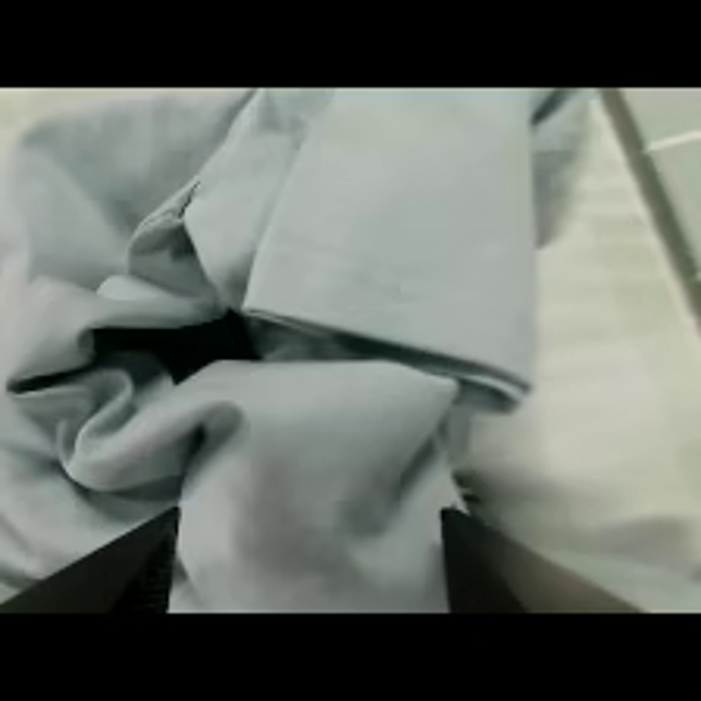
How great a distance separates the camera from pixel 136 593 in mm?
157

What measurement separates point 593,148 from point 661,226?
0.124 ft

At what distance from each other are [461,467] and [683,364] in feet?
0.27

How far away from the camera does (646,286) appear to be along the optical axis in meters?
0.25

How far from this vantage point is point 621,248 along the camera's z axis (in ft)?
0.84

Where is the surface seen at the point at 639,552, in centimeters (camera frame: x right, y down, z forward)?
(11.3, 5.5, 24.2)

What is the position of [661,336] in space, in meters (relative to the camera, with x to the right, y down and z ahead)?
(0.124, -0.018, 0.249)

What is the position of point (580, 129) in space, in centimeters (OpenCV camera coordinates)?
(10.1, -9.5, 26.3)

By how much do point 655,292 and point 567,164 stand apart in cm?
5.6

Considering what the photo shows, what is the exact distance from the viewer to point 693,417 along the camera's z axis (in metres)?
0.24

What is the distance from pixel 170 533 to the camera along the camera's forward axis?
0.18 m

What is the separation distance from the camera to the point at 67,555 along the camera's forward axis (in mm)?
237

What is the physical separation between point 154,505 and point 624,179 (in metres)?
0.20

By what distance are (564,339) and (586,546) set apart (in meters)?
0.07

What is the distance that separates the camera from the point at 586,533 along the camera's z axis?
0.806 ft

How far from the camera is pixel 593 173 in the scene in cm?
26.0

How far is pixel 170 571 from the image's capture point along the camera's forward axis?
184mm

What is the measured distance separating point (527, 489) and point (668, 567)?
0.167ft
